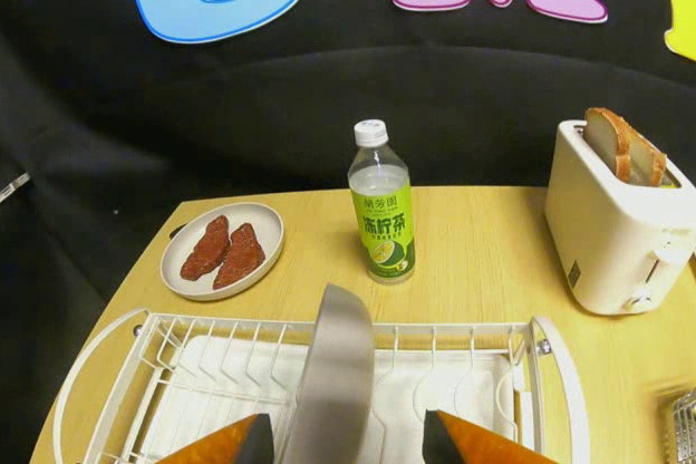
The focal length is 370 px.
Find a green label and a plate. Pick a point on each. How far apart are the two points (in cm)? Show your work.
Green label: at (382, 210), depth ≈ 35.0 cm
Plate: at (243, 212), depth ≈ 57.2 cm
Offset in the image plane ≈ 21.0 cm
Depth offset = 57.2 − 35.0 = 22.2 cm
Distance = √(offset in the image plane² + depth offset²) = √(21.0² + 22.2²) = 30.6 cm
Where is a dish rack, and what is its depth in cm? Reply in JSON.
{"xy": [209, 371], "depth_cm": 37.7}
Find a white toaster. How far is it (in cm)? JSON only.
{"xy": [625, 226], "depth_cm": 25.3}
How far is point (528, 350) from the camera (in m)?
0.277
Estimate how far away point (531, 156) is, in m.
0.549
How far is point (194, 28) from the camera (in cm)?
39.7
